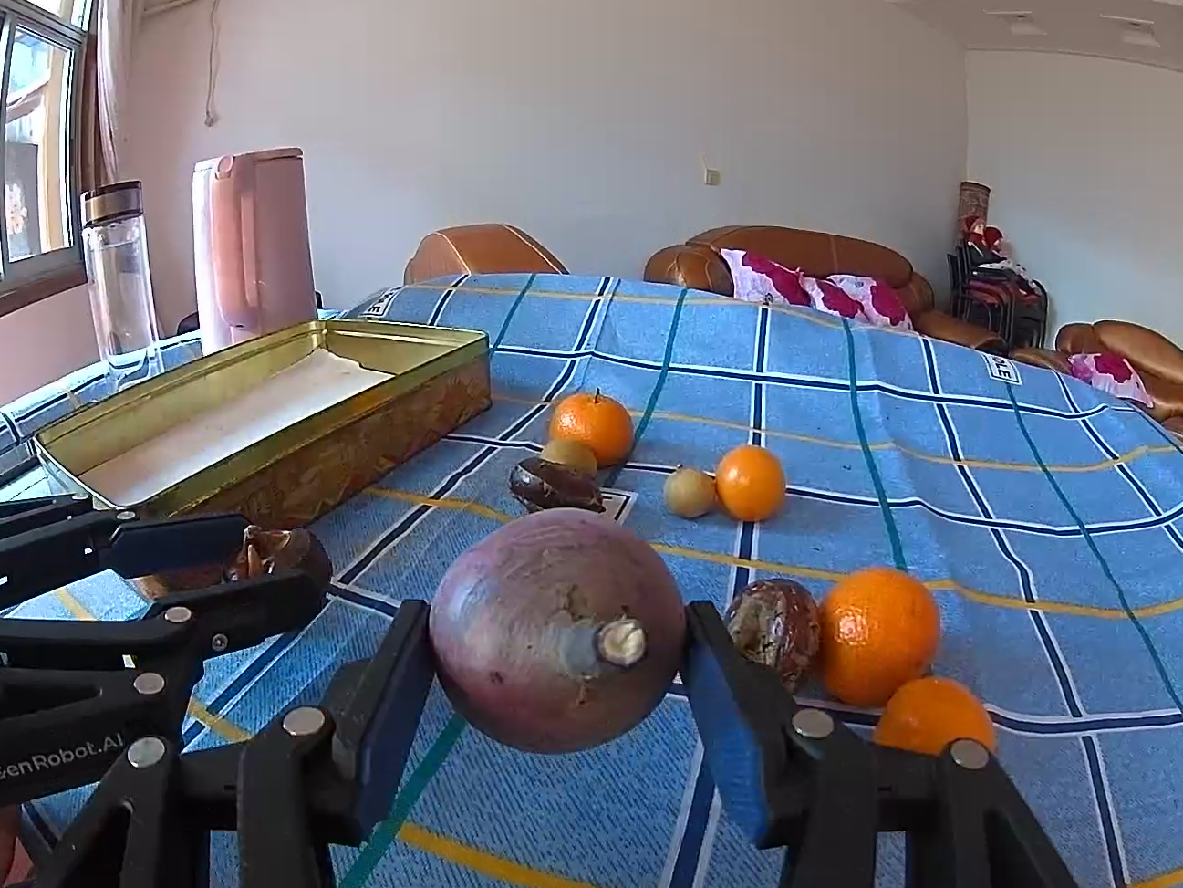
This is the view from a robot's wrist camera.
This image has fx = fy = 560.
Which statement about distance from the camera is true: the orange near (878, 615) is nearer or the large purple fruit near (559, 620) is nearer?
the large purple fruit is nearer
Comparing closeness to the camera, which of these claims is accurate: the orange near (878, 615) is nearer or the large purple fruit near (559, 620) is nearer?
the large purple fruit is nearer
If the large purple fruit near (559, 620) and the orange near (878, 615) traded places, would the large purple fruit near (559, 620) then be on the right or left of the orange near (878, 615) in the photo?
right
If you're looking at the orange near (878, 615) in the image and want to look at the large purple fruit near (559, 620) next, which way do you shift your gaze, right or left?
left
